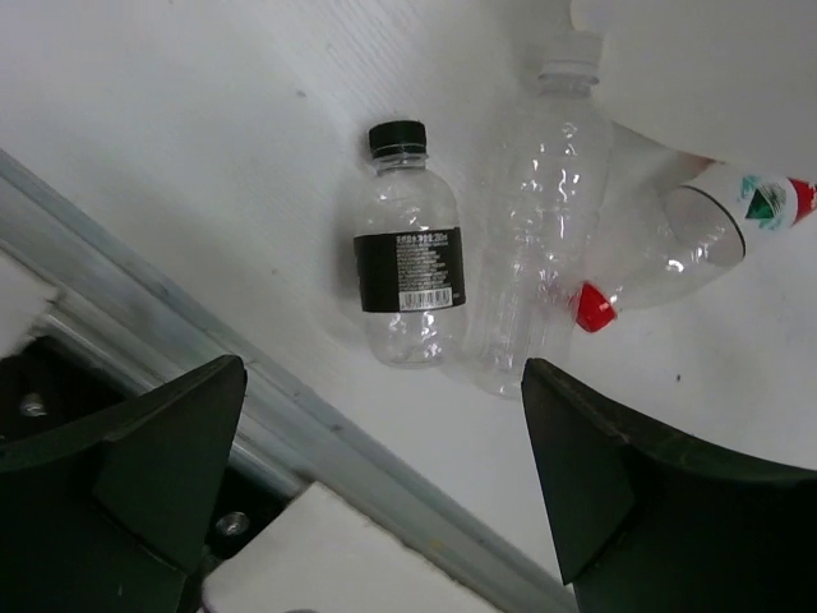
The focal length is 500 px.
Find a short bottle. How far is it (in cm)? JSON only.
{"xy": [411, 335], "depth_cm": 27.4}
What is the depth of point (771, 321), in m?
0.404
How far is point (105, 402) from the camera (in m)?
0.308
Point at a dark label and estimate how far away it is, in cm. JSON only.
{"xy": [404, 262], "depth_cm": 26.1}
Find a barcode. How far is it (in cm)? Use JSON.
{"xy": [428, 299], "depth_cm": 26.6}
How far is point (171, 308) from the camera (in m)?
0.308
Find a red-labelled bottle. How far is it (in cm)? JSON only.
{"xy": [689, 243], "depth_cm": 31.0}
